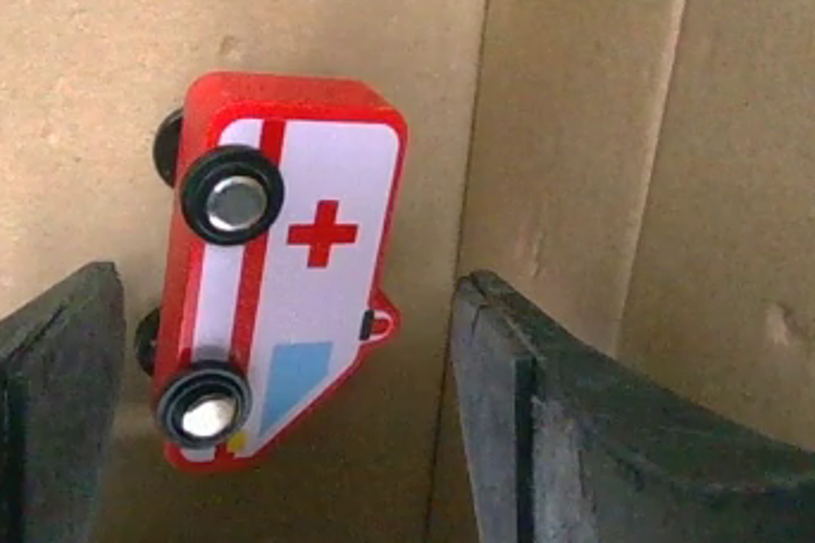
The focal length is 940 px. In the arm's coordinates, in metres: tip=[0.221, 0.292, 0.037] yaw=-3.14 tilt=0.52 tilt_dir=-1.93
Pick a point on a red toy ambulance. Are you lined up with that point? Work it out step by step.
Red toy ambulance: at (284, 165)
Where the gripper would land: (301, 264)
Error right in the picture ≈ -0.003 m
Error up in the picture ≈ 0.018 m
Picture right, in the arm's axes = (cos(yaw), sin(yaw)) = (cos(-3.14), sin(-3.14)) = (-1.000, -0.002)
Picture up, in the arm's axes = (-sin(yaw), cos(yaw)) = (0.002, -1.000)
Move = error right × picture right + error up × picture up = -0.003 × (-1.000, -0.002) + 0.018 × (0.002, -1.000) = (0.003, -0.018) m
New position = tip + move = (0.221, 0.292) + (0.003, -0.018) = (0.224, 0.274) m
Length of the move = √(0.003² + (-0.018)²) = 0.018 m
Lined up (within 0.02 m)? 0.018 < 0.02, so yes
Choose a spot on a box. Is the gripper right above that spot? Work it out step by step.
Box: at (713, 27)
Where the gripper would land: (301, 264)
Error right in the picture ≈ 0.043 m
Error up in the picture ≈ 0.047 m
Picture right, in the arm's axes = (cos(yaw), sin(yaw)) = (cos(-3.14), sin(-3.14)) = (-1.000, -0.002)
Picture up, in the arm's axes = (-sin(yaw), cos(yaw)) = (0.002, -1.000)
Move = error right × picture right + error up × picture up = 0.043 × (-1.000, -0.002) + 0.047 × (0.002, -1.000) = (-0.043, -0.047) m
New position = tip + move = (0.221, 0.292) + (-0.043, -0.047) = (0.178, 0.245) m
Length of the move = √((-0.043)² + (-0.047)²) = 0.064 m
Lined up (within 0.02 m)? 0.064 ≥ 0.02, so no
